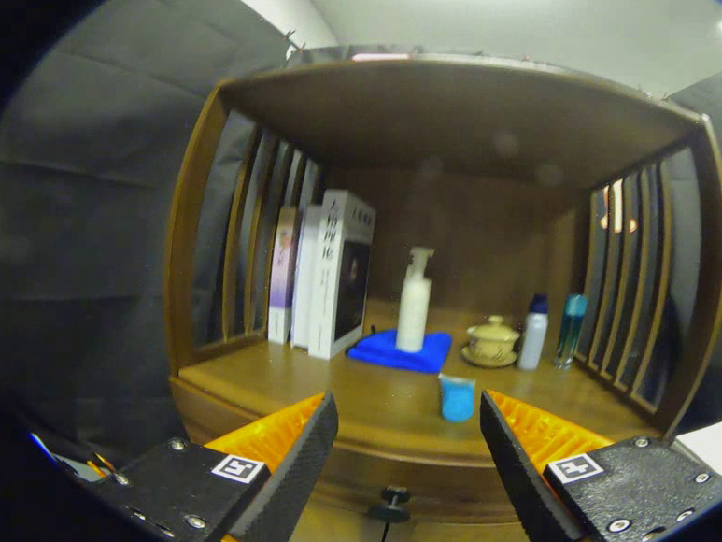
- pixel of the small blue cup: (457, 398)
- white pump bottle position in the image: (415, 302)
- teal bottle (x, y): (571, 320)
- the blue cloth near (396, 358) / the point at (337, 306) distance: 5 in.
